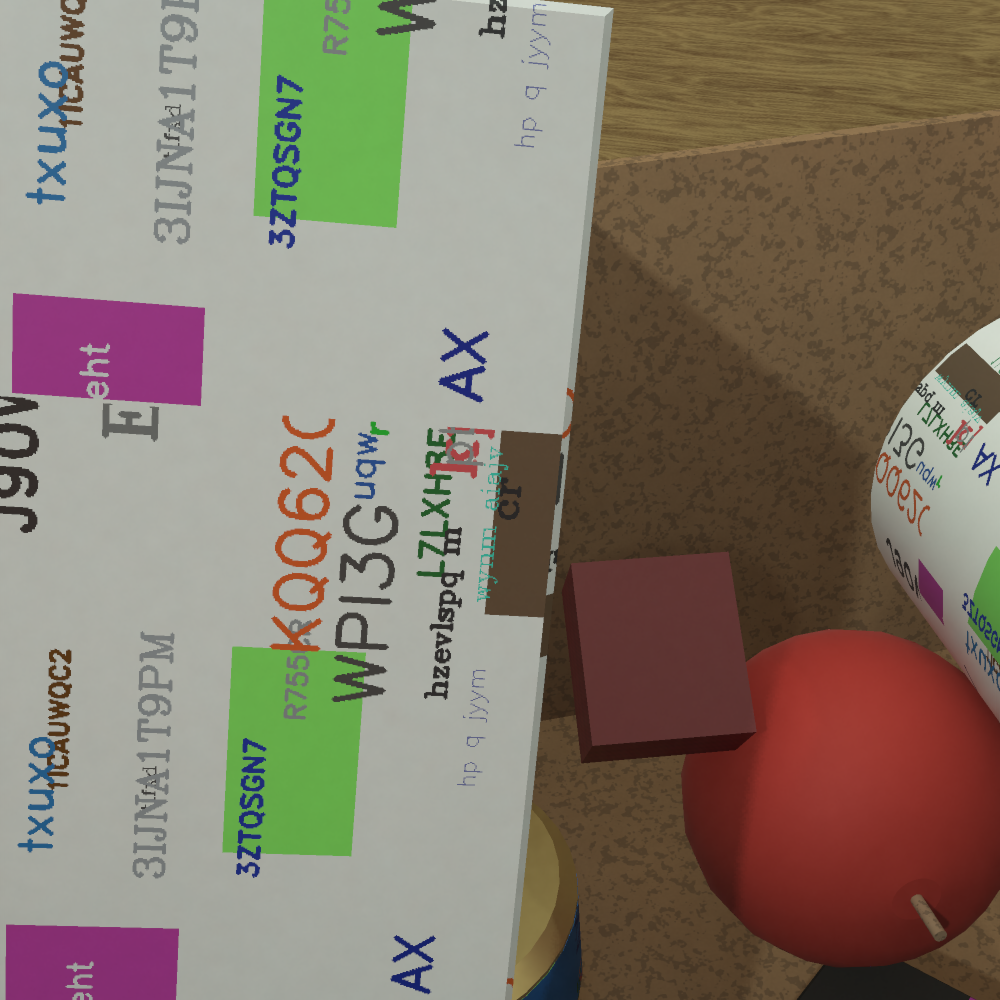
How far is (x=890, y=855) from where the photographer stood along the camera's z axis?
0.274 m

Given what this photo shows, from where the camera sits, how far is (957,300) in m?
0.378

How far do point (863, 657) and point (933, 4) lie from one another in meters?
2.650

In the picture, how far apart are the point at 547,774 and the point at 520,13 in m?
0.314

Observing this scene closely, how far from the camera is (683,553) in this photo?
1.328ft

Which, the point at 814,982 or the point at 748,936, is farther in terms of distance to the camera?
the point at 748,936

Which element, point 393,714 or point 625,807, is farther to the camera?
point 625,807

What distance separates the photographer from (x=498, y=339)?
0.123m

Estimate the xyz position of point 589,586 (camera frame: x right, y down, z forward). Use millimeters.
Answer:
(17, 17, 279)

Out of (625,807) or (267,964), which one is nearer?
(267,964)

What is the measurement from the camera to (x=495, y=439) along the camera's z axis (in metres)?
0.125

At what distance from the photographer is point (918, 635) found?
1.434 feet

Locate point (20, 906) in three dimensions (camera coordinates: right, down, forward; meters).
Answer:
(-0.044, 0.037, 0.131)

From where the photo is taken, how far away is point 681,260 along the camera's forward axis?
0.358 meters

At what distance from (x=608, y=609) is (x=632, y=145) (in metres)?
2.953

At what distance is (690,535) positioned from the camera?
0.402m

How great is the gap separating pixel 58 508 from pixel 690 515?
0.952 ft

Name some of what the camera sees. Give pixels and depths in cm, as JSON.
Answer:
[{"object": "block", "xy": [656, 657], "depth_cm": 27.4}]
